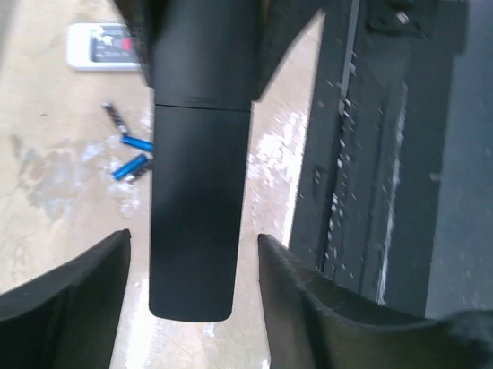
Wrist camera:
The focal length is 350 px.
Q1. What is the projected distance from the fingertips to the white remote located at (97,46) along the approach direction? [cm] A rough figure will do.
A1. 30

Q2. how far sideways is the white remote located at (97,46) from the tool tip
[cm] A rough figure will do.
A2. 12 left

